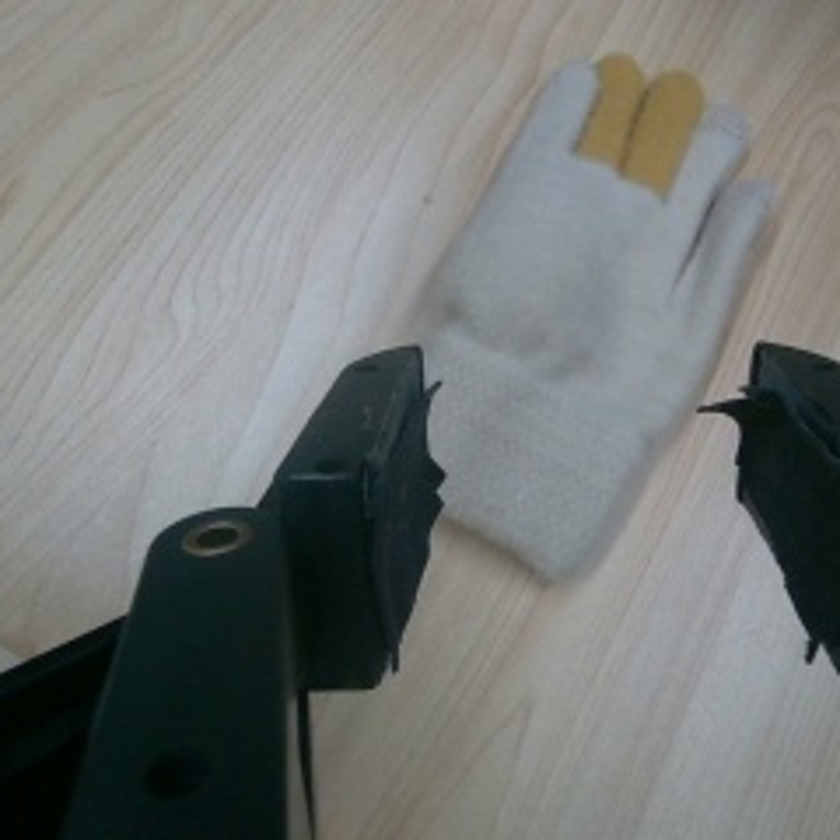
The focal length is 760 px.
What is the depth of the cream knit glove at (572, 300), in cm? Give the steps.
Physical size ~ 9.1 cm
Edges: (464, 236), (705, 378)
Size in pixels = sqrt((705 - 464)**2 + (378 - 236)**2) = 280 px
Depth = focal length * physical size / size in pixels = 760 * 9.1 / 280 = 24.7 cm
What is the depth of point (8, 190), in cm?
25.2
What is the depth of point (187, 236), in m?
0.254
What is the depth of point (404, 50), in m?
0.294
